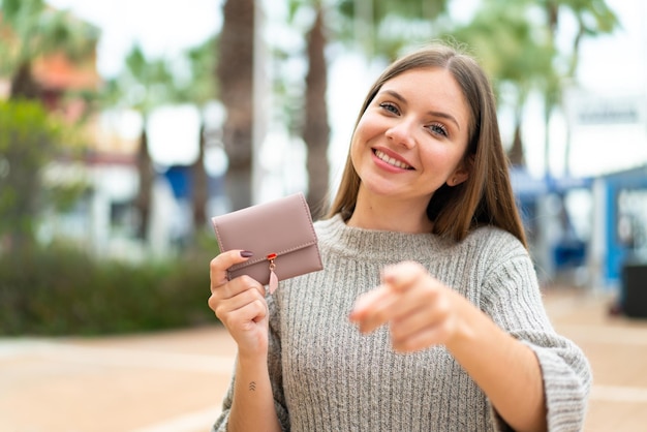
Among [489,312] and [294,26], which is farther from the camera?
[294,26]

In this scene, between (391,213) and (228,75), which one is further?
(228,75)

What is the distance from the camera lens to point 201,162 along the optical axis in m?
29.2

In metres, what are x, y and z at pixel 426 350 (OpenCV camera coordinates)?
(0.24, 0.31, 1.92)

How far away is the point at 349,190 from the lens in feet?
7.72

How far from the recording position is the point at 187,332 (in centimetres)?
1206

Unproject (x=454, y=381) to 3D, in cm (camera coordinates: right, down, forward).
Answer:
(30, 38, 189)

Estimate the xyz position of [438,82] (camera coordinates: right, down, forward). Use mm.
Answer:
(275, -319, 1987)

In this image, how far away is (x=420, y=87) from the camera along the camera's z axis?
1989 mm

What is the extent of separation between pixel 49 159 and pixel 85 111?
54.4 ft

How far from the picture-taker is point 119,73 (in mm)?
31062

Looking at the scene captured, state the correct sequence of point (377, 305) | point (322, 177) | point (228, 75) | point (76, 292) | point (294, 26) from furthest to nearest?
point (294, 26) > point (322, 177) > point (228, 75) > point (76, 292) > point (377, 305)

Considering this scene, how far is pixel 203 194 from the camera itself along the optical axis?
1056 inches

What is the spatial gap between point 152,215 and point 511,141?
13.2 m

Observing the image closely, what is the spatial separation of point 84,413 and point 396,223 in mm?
5182

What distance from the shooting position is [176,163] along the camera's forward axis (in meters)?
35.7

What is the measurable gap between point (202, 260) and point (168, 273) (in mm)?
670

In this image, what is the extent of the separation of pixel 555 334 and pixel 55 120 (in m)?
12.0

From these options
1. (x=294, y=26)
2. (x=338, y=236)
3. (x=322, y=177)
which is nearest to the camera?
(x=338, y=236)

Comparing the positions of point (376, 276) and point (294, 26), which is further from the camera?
point (294, 26)

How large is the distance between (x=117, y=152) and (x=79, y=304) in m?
23.2

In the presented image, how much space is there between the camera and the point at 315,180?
57.0 ft

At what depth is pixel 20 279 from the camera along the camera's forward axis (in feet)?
37.6
